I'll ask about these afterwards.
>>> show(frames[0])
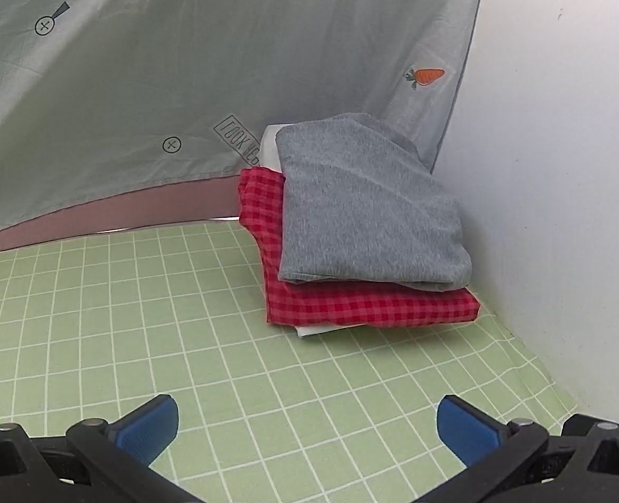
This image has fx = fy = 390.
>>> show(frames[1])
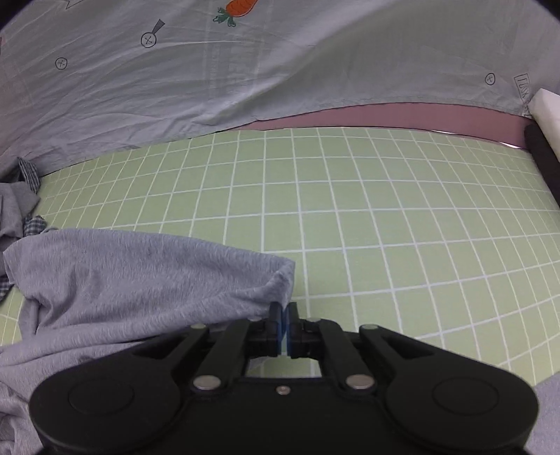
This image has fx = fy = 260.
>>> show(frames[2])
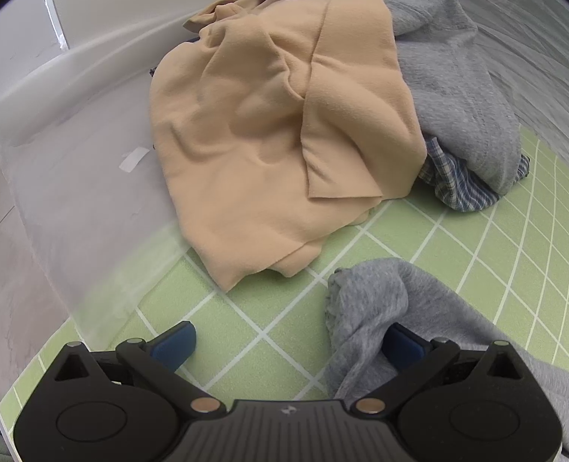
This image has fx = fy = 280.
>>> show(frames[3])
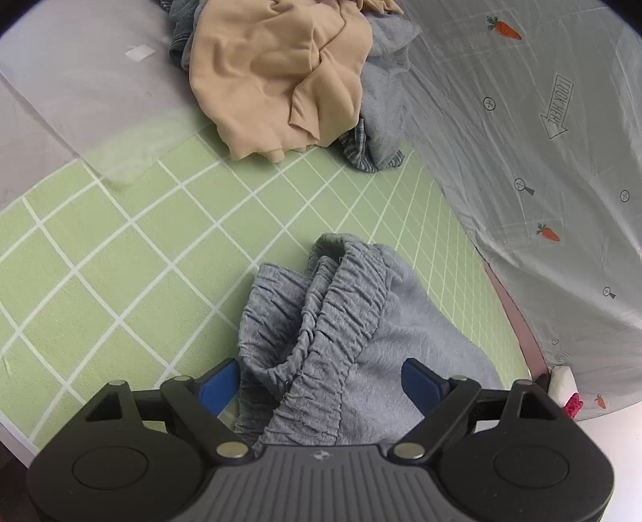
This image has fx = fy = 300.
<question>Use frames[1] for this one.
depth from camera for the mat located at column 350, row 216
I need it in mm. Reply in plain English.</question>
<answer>The z-distance from the camera to the mat located at column 350, row 216 is 257mm.</answer>
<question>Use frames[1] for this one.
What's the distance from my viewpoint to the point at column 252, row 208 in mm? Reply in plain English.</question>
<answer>From where the picture was taken, the point at column 252, row 208 is about 270mm away.</answer>
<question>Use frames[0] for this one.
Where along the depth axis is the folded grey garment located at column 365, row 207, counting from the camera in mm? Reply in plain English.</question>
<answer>The depth of the folded grey garment located at column 365, row 207 is 410mm.</answer>
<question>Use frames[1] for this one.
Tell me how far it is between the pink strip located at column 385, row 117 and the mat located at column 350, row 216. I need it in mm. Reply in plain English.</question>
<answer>The 3D distance between the pink strip located at column 385, row 117 and the mat located at column 350, row 216 comes to 212mm.</answer>
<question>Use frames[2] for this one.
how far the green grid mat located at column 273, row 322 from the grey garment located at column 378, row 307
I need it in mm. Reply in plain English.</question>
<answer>The distance of the green grid mat located at column 273, row 322 from the grey garment located at column 378, row 307 is about 59mm.</answer>
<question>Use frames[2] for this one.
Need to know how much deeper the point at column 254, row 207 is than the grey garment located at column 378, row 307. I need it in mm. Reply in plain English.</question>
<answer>The depth gap between the grey garment located at column 378, row 307 and the farther point at column 254, row 207 is 38mm.</answer>
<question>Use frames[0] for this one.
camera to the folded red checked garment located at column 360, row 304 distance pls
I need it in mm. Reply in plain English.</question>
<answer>Relative to the camera, the folded red checked garment located at column 360, row 304 sits at a depth of 369mm.</answer>
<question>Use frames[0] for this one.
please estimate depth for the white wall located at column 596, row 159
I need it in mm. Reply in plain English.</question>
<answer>The depth of the white wall located at column 596, row 159 is 353mm.</answer>
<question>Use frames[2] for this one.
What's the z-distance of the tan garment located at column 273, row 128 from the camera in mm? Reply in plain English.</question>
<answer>The range from the camera to the tan garment located at column 273, row 128 is 164mm.</answer>
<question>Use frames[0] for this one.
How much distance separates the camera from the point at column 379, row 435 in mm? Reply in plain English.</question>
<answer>The estimated depth of the point at column 379, row 435 from the camera is 305mm.</answer>
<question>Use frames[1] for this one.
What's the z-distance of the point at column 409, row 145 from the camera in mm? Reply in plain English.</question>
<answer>From where the picture was taken, the point at column 409, row 145 is about 330mm away.</answer>
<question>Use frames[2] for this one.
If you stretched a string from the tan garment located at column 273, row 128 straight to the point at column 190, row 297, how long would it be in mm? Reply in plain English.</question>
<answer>The tan garment located at column 273, row 128 and the point at column 190, row 297 are 113mm apart.</answer>
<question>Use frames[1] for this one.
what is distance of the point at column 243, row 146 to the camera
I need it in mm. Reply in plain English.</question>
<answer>The z-distance from the camera to the point at column 243, row 146 is 335mm.</answer>
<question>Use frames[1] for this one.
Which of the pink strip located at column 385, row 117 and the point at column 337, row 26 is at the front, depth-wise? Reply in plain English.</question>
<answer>Looking at the pink strip located at column 385, row 117 and the point at column 337, row 26, what sits nearer the lens is the point at column 337, row 26.</answer>
